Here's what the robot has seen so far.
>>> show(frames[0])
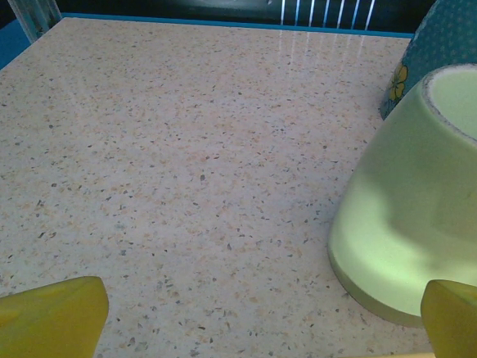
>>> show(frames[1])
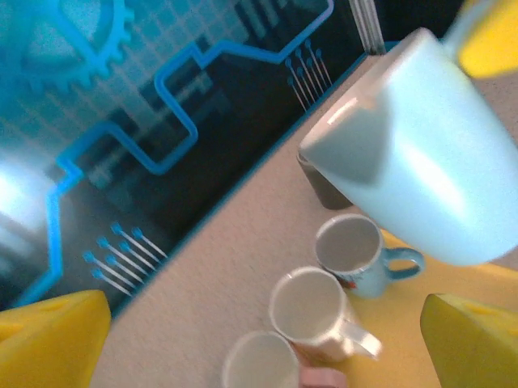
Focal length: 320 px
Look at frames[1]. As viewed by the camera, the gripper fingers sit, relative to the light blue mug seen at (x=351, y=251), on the left.
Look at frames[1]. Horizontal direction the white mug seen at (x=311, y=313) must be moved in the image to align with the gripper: left.
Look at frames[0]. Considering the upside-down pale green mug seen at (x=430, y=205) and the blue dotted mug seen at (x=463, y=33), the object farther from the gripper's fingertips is the blue dotted mug.
